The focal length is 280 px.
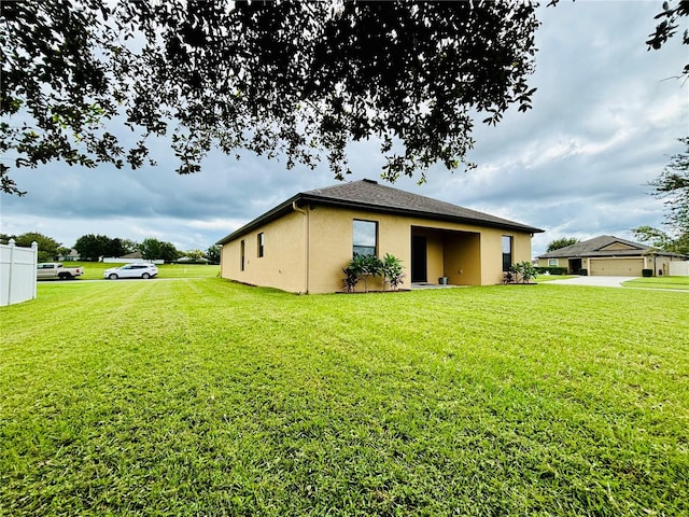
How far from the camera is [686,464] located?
1.71m

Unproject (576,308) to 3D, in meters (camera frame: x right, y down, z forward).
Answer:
(5.27, 1.14, 6.44)

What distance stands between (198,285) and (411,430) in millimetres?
13333

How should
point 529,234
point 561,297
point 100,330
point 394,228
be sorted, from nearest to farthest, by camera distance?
1. point 100,330
2. point 561,297
3. point 394,228
4. point 529,234

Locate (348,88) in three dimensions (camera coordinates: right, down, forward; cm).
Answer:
(4, -193, 322)

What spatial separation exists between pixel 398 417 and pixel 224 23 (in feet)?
13.2

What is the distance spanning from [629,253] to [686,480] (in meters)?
35.4

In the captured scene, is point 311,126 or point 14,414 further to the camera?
point 311,126

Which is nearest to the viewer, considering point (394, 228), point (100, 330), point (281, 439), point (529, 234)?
point (281, 439)

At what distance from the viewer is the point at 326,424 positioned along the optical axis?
2129 millimetres

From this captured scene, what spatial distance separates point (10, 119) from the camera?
2.59m

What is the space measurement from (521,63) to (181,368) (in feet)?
15.9

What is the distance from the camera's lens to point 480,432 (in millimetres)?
2031

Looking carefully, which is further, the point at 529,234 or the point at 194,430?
the point at 529,234

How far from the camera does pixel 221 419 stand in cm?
220

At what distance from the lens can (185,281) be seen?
16.7 metres

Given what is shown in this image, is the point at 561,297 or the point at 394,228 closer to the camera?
the point at 561,297

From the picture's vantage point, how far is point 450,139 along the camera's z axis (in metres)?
3.57

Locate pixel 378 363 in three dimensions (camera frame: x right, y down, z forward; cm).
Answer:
(39, 121, 325)

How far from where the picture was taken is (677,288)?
12219 mm

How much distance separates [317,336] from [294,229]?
577cm

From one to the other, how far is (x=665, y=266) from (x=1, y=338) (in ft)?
139

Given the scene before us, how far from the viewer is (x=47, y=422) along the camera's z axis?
84.5 inches
